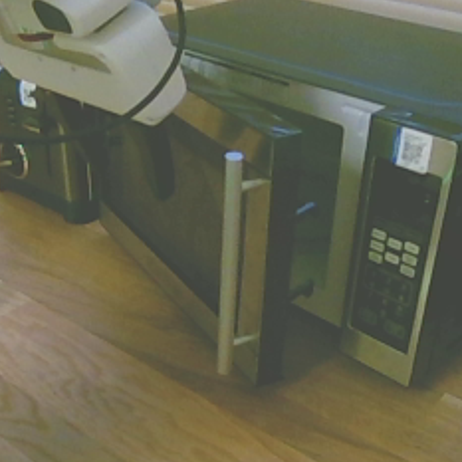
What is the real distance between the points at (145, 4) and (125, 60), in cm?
4.1
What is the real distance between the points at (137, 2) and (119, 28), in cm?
2.5
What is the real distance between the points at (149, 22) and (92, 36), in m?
0.039
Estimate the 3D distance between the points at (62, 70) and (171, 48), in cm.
10.3
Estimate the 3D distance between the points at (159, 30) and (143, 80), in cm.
3.4
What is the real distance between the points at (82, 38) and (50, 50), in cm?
8.3
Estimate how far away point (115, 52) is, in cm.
49.8
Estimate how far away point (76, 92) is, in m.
0.592
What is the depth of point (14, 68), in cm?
64.8
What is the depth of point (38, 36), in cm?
54.8
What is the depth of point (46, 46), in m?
0.581
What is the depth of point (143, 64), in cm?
51.0
